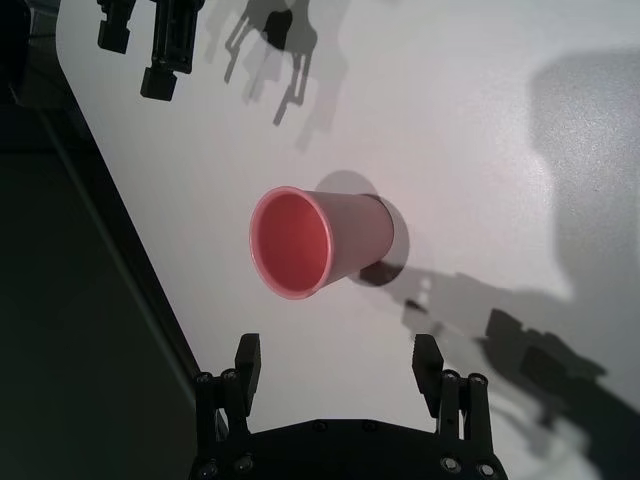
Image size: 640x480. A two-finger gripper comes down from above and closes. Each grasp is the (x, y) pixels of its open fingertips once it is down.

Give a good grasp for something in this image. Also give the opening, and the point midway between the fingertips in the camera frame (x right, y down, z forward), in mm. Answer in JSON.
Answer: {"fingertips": [[306, 169], [328, 306]], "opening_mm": 89, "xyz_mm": [0, -1, 251]}

